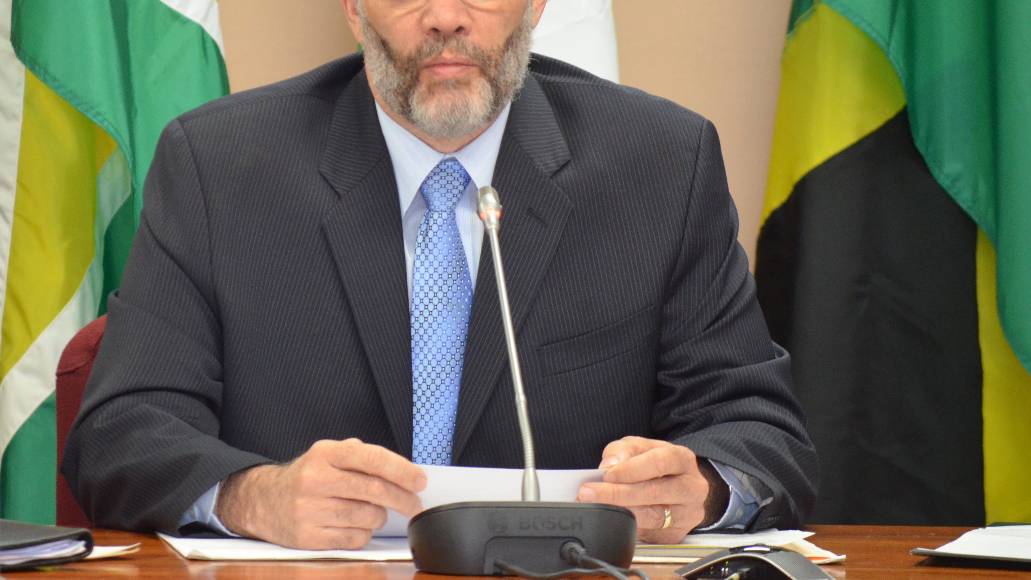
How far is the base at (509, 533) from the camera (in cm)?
885.0
